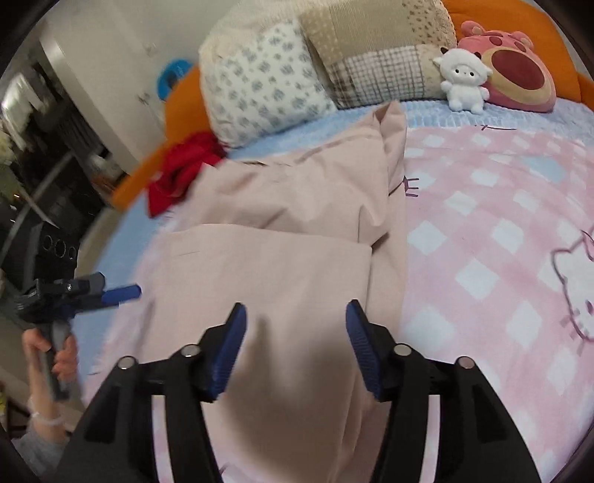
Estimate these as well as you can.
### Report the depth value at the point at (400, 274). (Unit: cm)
19.0cm.

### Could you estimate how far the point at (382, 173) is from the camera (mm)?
207mm.

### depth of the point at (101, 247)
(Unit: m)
1.883m.

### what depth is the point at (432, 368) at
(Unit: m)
0.064m.

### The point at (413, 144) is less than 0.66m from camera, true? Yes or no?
Yes.

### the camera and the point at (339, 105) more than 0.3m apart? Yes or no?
Yes.

